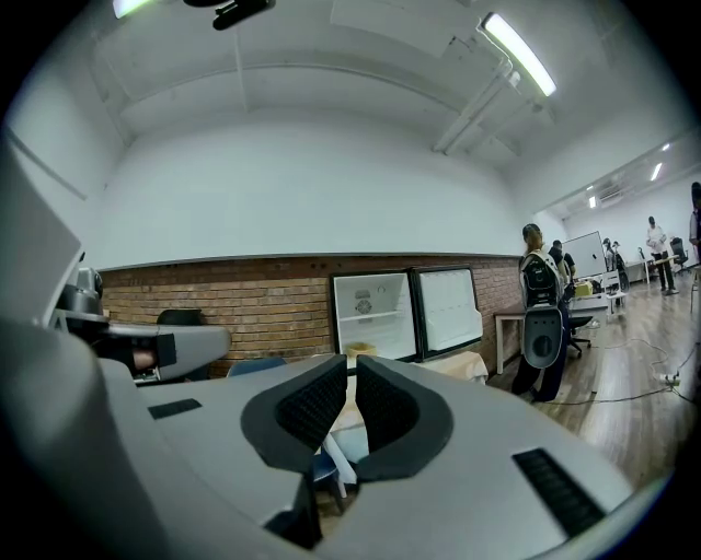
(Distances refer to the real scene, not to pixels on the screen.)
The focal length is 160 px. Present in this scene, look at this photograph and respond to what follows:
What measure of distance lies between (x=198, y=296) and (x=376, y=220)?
1.449 m

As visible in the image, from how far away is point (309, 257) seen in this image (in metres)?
1.204

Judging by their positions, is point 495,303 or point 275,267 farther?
point 495,303

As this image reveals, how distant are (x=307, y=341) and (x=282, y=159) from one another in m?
1.445

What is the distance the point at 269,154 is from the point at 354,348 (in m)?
1.608

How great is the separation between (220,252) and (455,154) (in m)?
2.920

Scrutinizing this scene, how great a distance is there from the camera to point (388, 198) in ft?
4.331

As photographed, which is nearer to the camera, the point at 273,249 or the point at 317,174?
the point at 273,249

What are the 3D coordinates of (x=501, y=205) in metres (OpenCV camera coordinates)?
(2.252, -1.062, 1.891)

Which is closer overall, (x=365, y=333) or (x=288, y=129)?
(x=365, y=333)

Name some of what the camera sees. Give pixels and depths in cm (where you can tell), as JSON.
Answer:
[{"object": "brick wall", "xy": [253, 306], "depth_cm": 103.7}, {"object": "person", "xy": [532, 236]}, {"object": "yellow container", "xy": [358, 351]}]

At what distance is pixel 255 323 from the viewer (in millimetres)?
1018

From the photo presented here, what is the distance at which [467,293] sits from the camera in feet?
2.777

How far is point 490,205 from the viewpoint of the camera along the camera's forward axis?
1.785m

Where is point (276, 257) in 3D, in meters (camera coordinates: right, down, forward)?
(-0.514, -0.120, 1.066)

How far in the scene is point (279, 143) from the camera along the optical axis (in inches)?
45.59

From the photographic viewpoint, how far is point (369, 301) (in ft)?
3.292

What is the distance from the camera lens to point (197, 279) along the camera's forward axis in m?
0.950
